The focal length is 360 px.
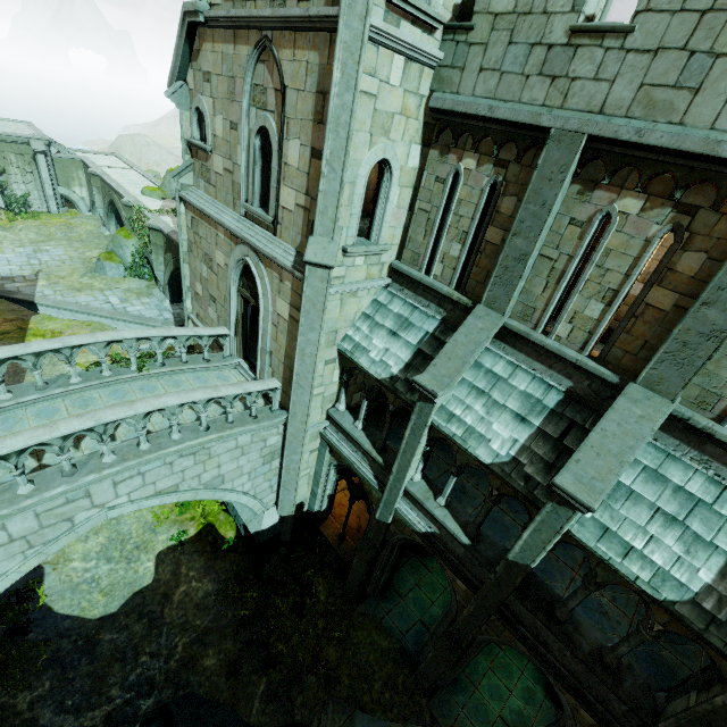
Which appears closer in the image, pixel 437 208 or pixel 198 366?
pixel 437 208

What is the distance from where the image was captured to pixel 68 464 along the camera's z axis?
7.19 metres

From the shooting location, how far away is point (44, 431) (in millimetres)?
6602

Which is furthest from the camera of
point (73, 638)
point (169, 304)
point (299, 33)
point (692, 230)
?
point (169, 304)

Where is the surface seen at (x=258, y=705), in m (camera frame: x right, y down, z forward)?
(-2.99, 9.75, 10.34)

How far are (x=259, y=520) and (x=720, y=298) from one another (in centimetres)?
1295

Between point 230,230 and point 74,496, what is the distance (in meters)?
7.35

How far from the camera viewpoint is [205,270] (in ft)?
41.2

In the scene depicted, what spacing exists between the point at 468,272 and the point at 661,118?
12.7ft

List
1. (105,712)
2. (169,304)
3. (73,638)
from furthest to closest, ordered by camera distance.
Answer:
(169,304) > (73,638) > (105,712)

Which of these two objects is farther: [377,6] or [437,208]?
[437,208]

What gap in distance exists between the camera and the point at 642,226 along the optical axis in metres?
5.93

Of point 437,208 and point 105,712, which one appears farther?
point 105,712

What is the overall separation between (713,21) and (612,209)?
235 centimetres

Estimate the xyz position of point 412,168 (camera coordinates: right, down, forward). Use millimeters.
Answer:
(1170, -4614, 8609)

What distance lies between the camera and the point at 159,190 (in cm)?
2748

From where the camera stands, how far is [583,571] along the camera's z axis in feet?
31.3

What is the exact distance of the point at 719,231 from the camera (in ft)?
17.4

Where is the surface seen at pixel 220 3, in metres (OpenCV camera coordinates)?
(-3.34, -8.41, 8.51)

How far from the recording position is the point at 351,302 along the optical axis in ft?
31.6

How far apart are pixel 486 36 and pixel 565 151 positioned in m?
2.70

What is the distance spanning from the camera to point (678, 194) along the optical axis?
18.0 feet

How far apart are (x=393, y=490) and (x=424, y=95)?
30.7 ft
